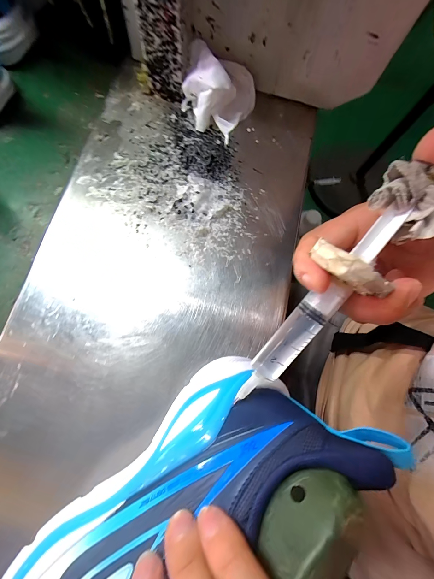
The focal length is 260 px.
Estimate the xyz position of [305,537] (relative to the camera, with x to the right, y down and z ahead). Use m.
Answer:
(0.036, 0.101, 0.106)

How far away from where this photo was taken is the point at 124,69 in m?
0.31

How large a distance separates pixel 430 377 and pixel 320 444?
0.16 m

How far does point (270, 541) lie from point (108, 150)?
0.33 m

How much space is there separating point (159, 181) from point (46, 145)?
0.479ft

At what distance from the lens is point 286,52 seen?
0.26m

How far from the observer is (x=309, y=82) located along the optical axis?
28.5 cm

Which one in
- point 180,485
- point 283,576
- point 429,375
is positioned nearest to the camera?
point 283,576

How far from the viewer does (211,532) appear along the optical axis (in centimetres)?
10.5

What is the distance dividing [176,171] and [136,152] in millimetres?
48

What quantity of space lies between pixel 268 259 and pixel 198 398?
0.527ft

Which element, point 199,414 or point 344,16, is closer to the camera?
point 199,414

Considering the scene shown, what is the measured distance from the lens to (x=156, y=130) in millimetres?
281

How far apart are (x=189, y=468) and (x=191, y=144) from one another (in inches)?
11.05

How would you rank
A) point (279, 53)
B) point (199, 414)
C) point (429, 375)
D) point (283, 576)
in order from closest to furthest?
point (283, 576) → point (199, 414) → point (429, 375) → point (279, 53)

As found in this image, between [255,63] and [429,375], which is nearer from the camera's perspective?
[429,375]

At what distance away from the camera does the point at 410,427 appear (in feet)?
0.73

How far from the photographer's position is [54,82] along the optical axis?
1.050 ft

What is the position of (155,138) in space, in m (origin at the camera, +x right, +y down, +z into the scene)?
(-0.066, -0.163, 0.279)

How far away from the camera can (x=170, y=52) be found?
0.816 feet

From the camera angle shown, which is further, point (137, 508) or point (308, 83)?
point (308, 83)

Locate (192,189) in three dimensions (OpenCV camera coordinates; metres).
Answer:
(-0.023, -0.096, 0.249)

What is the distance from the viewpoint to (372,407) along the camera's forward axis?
27.2 centimetres
